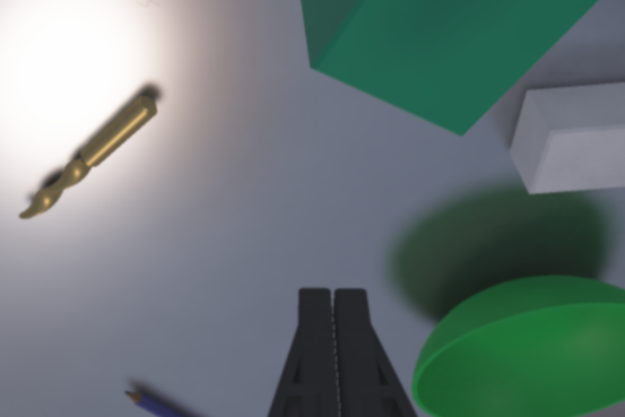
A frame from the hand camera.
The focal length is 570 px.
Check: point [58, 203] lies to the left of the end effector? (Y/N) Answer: Y
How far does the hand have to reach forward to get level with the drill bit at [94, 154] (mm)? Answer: About 99 mm.
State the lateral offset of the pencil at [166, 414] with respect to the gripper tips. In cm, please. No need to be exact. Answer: 10 cm to the left or so.
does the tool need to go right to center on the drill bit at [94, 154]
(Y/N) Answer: N
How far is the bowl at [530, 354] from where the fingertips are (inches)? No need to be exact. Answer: Looks like 11 in.
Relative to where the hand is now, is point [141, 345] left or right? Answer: My answer: left.
